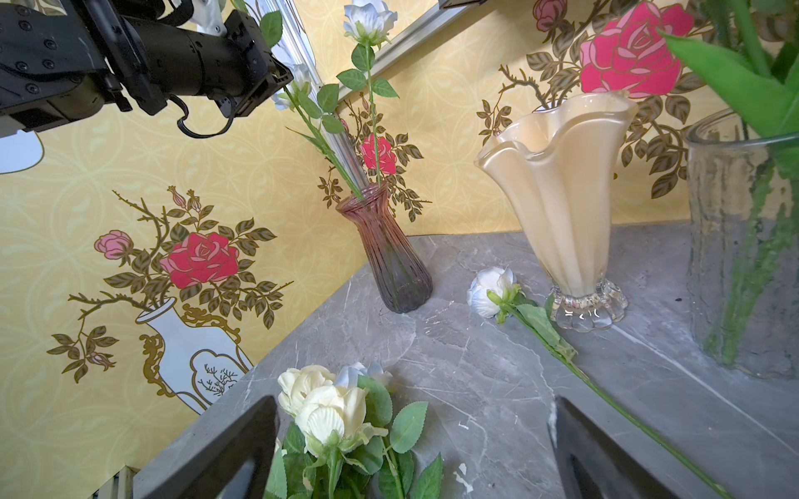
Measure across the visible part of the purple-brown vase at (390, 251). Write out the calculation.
Real span ≈ 20.8 cm
Endpoints: (364, 198), (419, 306)
Apparent span = √((419 - 364)² + (306 - 198)²) = 121 px
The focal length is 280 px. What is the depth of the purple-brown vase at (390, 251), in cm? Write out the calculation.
Distance = focal length × real span / apparent span = 280 × 20.8 / 121 = 48.1 cm
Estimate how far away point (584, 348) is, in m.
0.322
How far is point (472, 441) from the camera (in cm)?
29.1
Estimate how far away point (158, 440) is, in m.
0.538
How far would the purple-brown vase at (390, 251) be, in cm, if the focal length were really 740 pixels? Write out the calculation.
Distance = focal length × real span / apparent span = 740 × 20.8 / 121 = 127.2 cm
